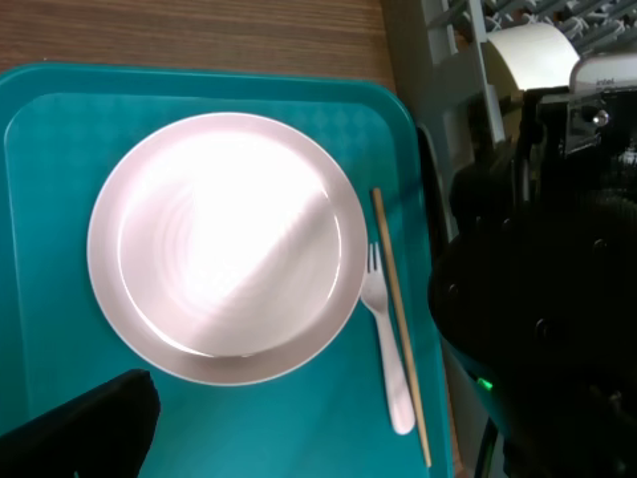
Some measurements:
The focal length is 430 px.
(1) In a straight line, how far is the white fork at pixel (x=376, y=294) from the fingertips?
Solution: 25.2 centimetres from the fingertips.
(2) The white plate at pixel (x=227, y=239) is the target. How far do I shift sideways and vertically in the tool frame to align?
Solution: Move 9.7 centimetres to the left and 6.3 centimetres down.
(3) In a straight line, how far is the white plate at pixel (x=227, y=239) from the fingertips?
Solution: 23.5 centimetres from the fingertips.
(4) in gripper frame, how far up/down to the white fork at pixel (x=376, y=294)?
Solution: In the tool frame, the vertical correction needed to align with the white fork at pixel (x=376, y=294) is 12.0 centimetres down.
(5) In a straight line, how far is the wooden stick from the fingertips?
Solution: 27.0 centimetres from the fingertips.
